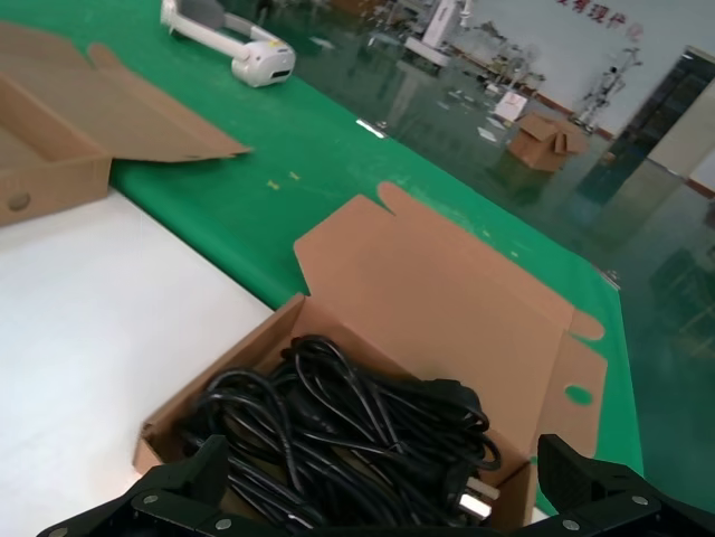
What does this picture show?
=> It shows an open cardboard box filled with black cables, seen past the black parts of a gripper at the bottom of the frame.
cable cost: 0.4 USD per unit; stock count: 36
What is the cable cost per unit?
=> The cable cost is 0.4 USD per unit.
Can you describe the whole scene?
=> An open cardboard box packed with coiled black cables sits where a white surface meets a green one, with another open cardboard box to the left. A white device rests on the green surface near the top. Behind it is a shiny green floor with a brown box and assorted equipment, and a pale wall with red characters on it.
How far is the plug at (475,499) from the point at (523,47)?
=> 722 centimeters
